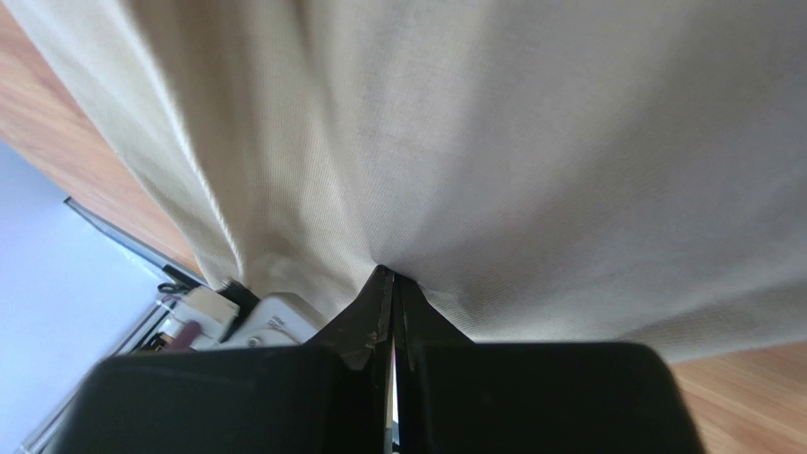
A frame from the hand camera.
Query: How should I move, left or right, to get my gripper in line with the beige fabric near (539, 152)?
Result: Right.
Query: What's the depth of the beige fabric in this frame?
Result: Approximately 0.077 m.
